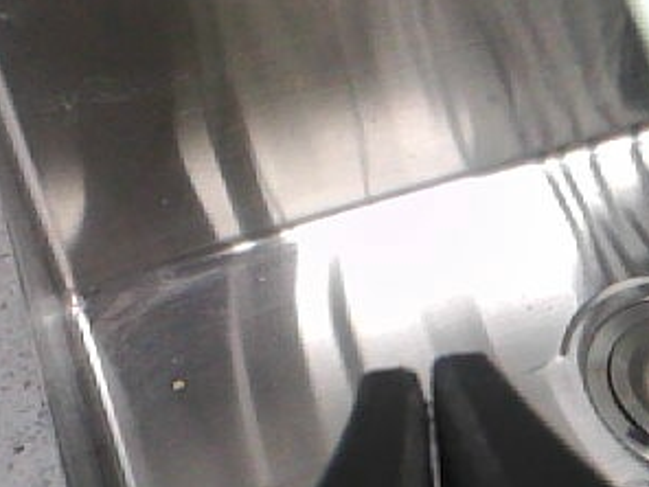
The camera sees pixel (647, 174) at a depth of 63.2 cm.
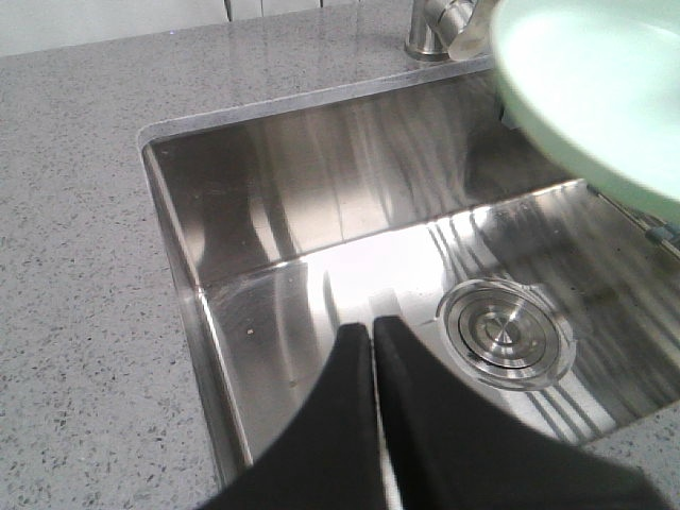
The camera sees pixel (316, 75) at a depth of 52.4 cm.
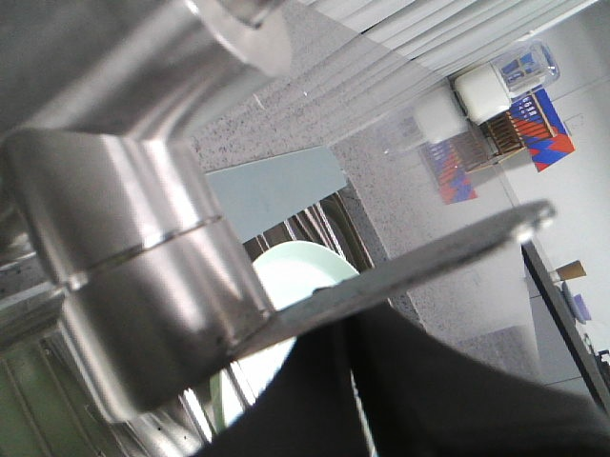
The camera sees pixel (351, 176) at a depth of 45.8 cm.
